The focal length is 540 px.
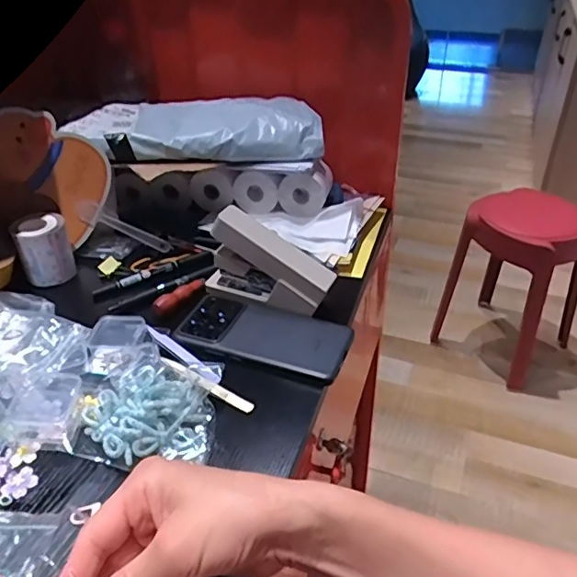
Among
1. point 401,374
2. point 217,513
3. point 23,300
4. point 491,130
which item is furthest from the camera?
point 491,130

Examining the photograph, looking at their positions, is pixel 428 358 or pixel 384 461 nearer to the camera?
pixel 384 461

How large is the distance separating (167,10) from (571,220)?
91.5cm

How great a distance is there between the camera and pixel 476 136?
236.7 cm

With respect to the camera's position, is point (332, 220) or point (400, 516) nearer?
point (400, 516)

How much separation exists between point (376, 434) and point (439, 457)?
0.16 meters

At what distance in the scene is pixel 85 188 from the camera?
0.60 metres

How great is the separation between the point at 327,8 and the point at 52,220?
0.40m

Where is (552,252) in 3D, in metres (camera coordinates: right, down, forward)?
(0.577, -0.079, 1.184)

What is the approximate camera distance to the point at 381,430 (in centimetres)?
134.7

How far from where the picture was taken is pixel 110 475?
15.95 inches

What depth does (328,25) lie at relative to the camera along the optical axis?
2.141 feet

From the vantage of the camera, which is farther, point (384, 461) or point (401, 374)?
point (401, 374)

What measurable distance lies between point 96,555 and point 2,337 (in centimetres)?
25.0

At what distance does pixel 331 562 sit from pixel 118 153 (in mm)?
470

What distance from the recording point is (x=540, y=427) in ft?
4.24

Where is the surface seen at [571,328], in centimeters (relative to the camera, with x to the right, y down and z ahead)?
(77.9, 11.0, 149.6)

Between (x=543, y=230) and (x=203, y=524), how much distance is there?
3.620 ft

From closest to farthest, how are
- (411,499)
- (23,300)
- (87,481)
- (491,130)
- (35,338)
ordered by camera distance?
(87,481)
(35,338)
(23,300)
(411,499)
(491,130)

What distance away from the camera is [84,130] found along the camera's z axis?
605 millimetres

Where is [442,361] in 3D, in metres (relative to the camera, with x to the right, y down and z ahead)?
(0.425, 0.202, 1.498)

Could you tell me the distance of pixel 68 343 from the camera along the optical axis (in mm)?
479

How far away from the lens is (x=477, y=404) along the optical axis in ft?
4.51
